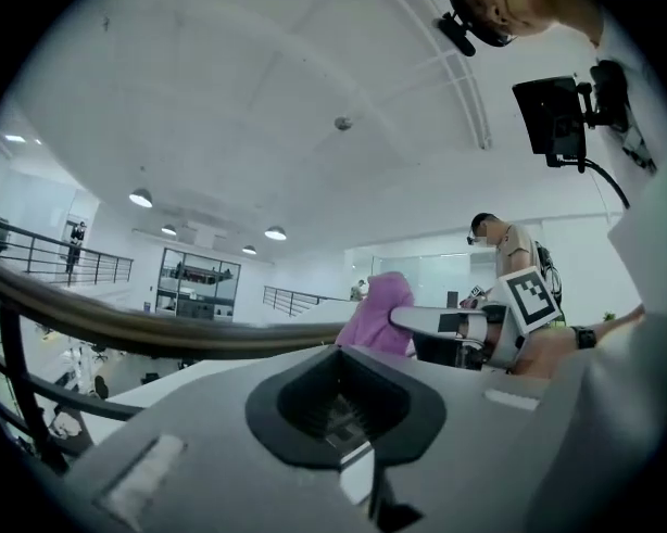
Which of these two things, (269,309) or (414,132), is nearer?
(414,132)

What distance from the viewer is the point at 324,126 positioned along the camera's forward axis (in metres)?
2.211

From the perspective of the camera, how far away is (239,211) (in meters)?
4.817

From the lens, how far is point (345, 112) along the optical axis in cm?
191.6

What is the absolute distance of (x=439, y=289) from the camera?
3.651 metres

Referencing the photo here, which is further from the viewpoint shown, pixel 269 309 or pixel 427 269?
pixel 269 309

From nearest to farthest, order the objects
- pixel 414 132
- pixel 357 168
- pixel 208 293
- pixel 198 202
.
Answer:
pixel 414 132, pixel 357 168, pixel 198 202, pixel 208 293

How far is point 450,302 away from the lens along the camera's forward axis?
6.096ft

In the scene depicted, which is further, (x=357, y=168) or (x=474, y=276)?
(x=474, y=276)

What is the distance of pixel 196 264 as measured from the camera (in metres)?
5.806

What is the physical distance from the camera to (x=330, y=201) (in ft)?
13.753

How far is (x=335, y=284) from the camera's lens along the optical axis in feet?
13.256

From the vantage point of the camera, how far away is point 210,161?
2.804 metres

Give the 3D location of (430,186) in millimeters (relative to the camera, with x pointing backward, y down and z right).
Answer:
(-2262, -1299, 1567)

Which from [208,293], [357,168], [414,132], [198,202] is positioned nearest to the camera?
[414,132]

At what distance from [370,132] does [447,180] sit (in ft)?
4.738

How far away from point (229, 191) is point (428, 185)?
476.6 centimetres

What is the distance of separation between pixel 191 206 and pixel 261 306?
5.082 m

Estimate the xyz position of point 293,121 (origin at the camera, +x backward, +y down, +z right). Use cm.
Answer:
(-212.4, -239.1, -65.6)

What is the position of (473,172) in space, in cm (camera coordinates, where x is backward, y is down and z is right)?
(-174.2, -137.0, 202.2)

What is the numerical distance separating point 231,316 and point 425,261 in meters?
7.867

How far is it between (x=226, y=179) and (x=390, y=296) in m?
4.814

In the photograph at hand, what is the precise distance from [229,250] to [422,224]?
679.3 cm
